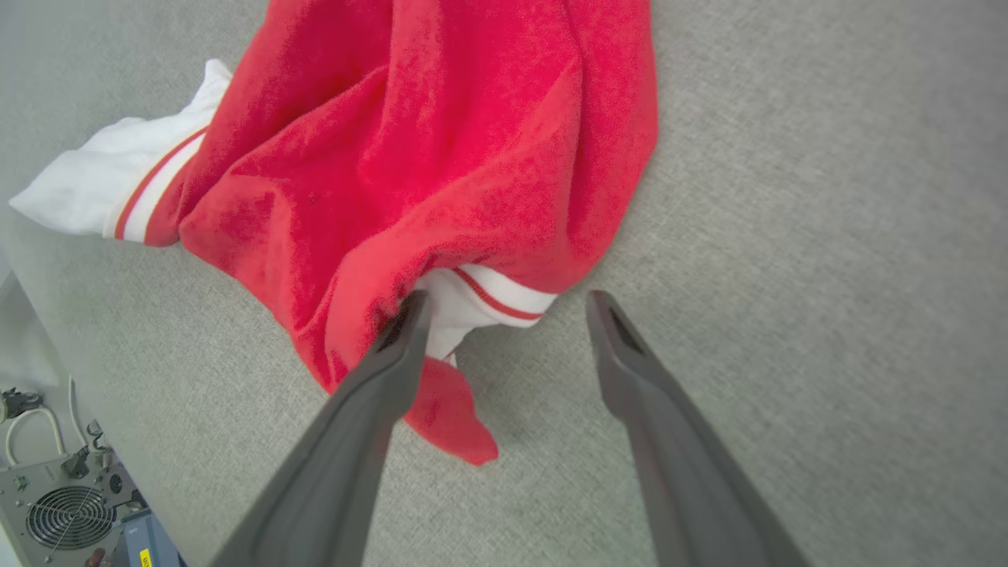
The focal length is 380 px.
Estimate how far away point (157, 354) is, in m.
0.205
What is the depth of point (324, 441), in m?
0.066
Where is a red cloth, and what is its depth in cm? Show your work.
Pixel: (431, 135)
Edges: (164, 196), (631, 196)
Size in the image = 631 − 164 = 467 px
True size ≈ 19.6 cm
Distance from the camera = focal length × true size ÷ size in the image = 380 × 19.6 ÷ 467 = 15.9 cm
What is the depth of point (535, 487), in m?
0.143
